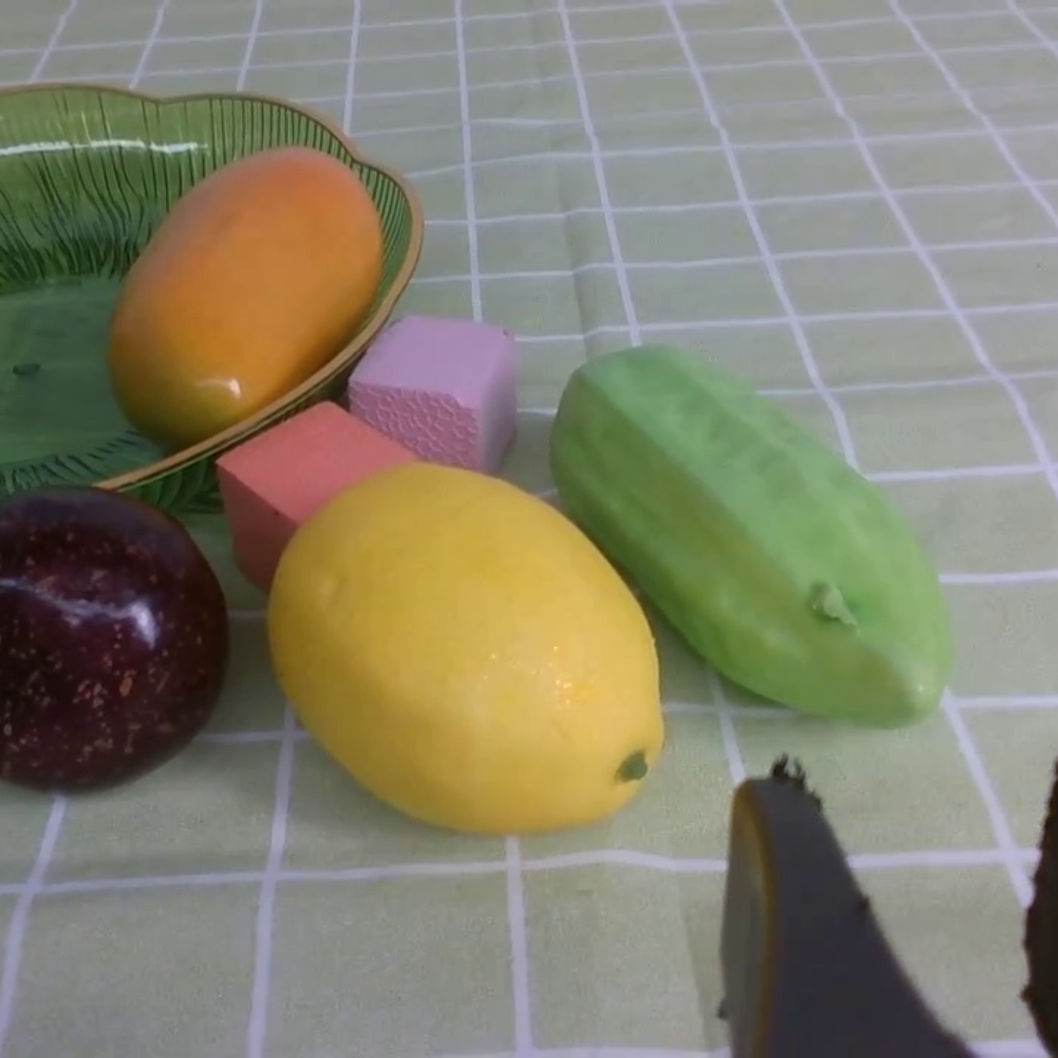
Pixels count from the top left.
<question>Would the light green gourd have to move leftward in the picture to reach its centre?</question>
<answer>yes</answer>
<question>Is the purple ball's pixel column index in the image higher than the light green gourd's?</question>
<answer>no</answer>
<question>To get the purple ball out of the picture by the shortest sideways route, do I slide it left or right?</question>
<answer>left</answer>
